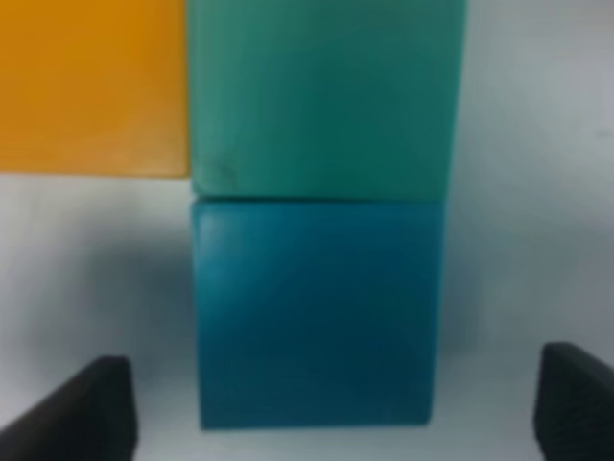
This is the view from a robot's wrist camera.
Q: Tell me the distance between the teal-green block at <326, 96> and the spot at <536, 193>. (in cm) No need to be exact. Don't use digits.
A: Seven centimetres
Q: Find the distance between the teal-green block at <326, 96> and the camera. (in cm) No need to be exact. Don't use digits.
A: Nine centimetres
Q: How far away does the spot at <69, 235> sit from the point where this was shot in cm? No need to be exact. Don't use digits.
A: Thirteen centimetres
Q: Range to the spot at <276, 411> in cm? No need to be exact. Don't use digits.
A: Ten centimetres
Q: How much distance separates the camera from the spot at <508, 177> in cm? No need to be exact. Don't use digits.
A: Thirteen centimetres
